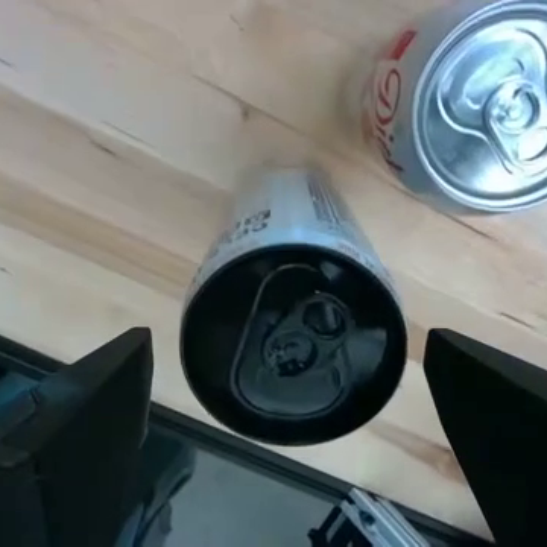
Gripper frame: the black-topped can near <294, 318>'s up/down offset from the tool axis, in millimeters? No need to be exact. Don't use digits. -> up seven millimetres
In this image, how far are the gripper's fingertips from the silver-topped can near <496, 101>, in millimeters? No need to be exact. Don't use digits. -> eighty-two millimetres
Relative to my fingertips, how far to the side is the black-topped can near <294, 318>, in millimeters? No need to be exact. Don't use digits. -> left two millimetres
